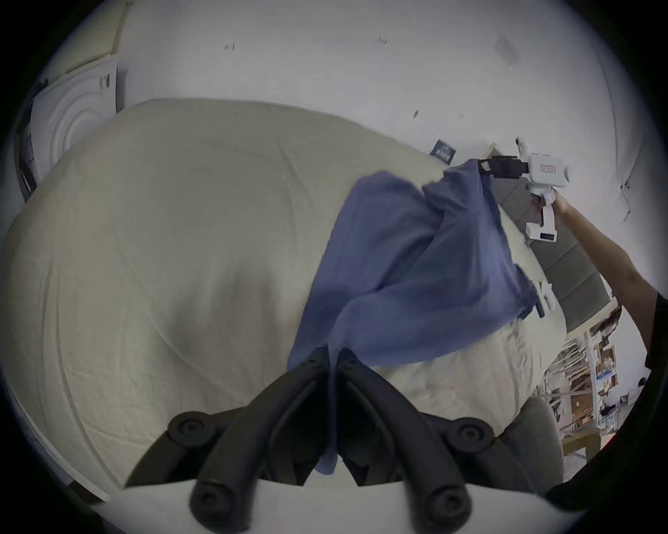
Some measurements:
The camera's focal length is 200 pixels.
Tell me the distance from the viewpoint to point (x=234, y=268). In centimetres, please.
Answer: approximately 17.3 centimetres
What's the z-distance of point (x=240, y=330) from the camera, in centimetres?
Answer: approximately 14.6 centimetres
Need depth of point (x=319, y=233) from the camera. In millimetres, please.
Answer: approximately 235 millimetres
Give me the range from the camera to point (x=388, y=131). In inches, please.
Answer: approximately 34.4 inches
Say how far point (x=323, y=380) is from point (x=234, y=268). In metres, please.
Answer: approximately 0.138 metres
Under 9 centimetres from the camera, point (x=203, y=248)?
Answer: no
